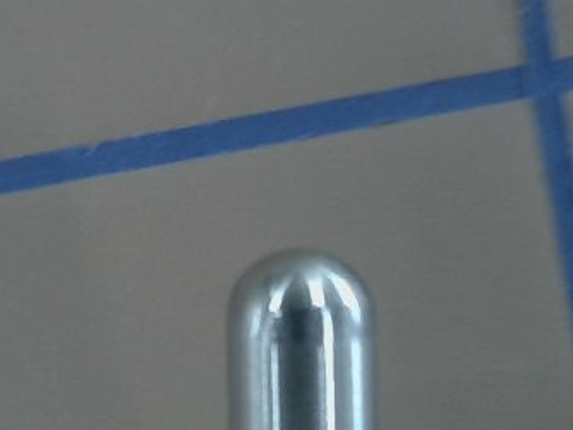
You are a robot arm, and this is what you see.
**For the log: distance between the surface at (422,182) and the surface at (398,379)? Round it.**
The distance is about 6 cm.

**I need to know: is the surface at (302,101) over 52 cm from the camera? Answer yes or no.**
no

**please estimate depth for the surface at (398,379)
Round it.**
Estimated at 25 cm.

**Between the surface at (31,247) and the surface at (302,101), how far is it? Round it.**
Straight line: 10 cm.

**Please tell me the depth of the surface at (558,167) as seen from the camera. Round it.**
Depth: 26 cm.

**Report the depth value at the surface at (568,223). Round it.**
Depth: 26 cm.

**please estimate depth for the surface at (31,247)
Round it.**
Estimated at 25 cm.

